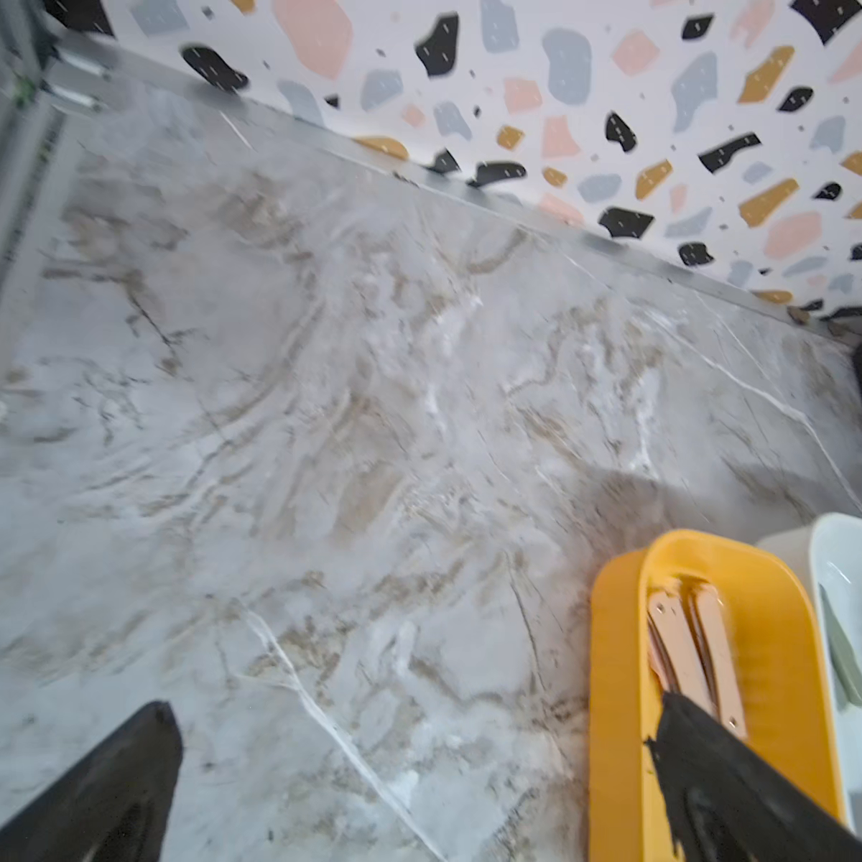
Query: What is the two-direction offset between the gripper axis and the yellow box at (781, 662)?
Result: right 26.1 cm; down 19.6 cm
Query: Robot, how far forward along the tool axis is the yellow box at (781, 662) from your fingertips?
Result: 18.2 cm
